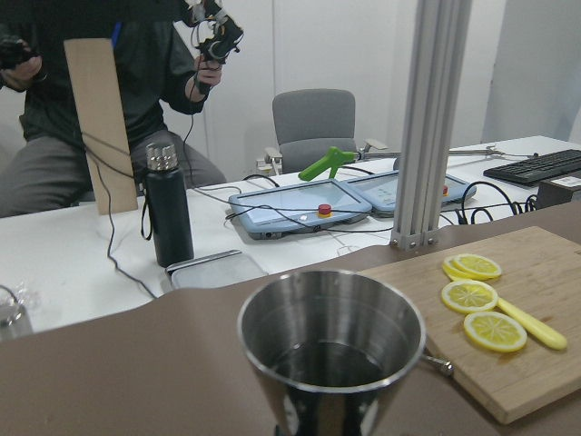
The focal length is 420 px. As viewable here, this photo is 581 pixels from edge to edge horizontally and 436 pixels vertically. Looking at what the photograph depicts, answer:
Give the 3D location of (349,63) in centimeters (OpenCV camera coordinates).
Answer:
(36.2, -96.9, 260.1)

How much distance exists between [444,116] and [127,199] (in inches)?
31.02

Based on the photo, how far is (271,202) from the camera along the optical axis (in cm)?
101.0

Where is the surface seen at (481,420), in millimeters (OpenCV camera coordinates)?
(160, 167, 353)

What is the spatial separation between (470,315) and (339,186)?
2.209 feet

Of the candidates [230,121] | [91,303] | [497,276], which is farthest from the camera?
[230,121]

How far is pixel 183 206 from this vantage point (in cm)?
77.1

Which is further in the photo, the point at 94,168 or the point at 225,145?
the point at 225,145

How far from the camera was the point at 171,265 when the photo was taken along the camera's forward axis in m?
0.760

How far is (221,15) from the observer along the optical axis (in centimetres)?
100.7

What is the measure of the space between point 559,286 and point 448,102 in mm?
263

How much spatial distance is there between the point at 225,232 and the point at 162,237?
7.17 inches

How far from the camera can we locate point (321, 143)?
2.188 meters

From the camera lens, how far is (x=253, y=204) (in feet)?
3.281

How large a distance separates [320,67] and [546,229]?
2.084 m

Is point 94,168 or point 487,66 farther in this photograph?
point 487,66

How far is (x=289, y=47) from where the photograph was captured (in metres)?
2.401

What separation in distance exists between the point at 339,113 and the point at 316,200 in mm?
1273

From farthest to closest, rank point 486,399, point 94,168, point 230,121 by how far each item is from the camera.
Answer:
1. point 230,121
2. point 94,168
3. point 486,399

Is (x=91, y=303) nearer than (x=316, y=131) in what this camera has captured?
Yes

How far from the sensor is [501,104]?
7.494 ft

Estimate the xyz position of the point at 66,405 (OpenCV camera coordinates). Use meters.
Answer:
(-0.200, 0.165, 0.375)

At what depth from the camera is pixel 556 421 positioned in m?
0.349
